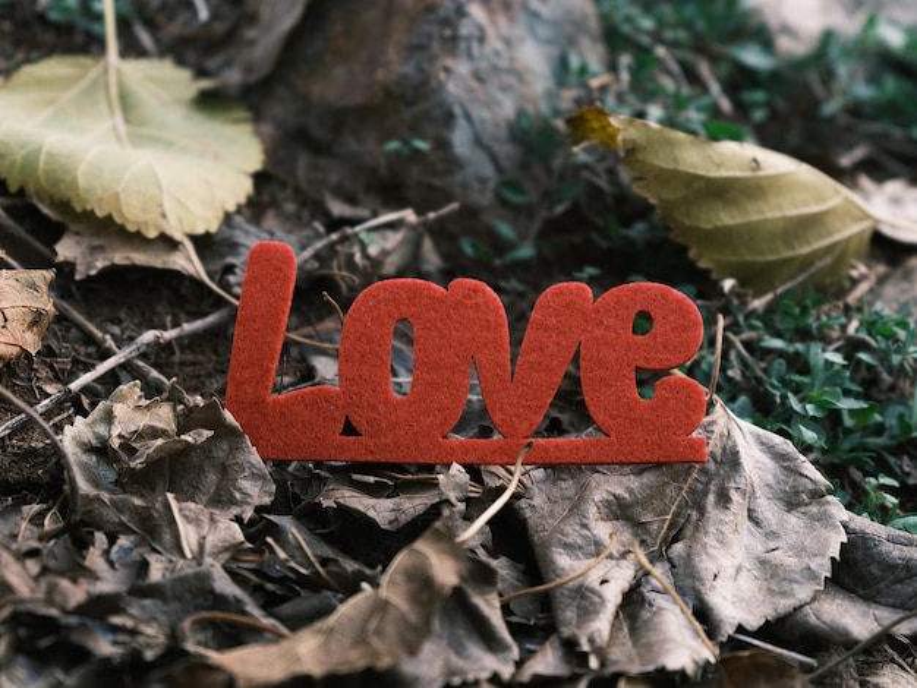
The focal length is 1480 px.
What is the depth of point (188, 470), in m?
0.29
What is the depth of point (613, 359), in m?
0.30
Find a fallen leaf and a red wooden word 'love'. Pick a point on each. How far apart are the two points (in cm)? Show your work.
Fallen leaf: pixel (692, 527), depth ≈ 29.8 cm
Red wooden word 'love': pixel (450, 365), depth ≈ 30.2 cm
Offset across the image ≈ 5.9 cm
Depth offset = 30.2 − 29.8 = 0.4 cm
Total distance = √(offset across the image² + depth offset²) = √(5.9² + 0.4²) = 5.9 cm
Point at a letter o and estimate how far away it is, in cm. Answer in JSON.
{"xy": [428, 360], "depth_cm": 30.2}
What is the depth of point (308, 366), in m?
0.33
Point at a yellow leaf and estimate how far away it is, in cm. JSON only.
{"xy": [739, 202], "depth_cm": 36.0}
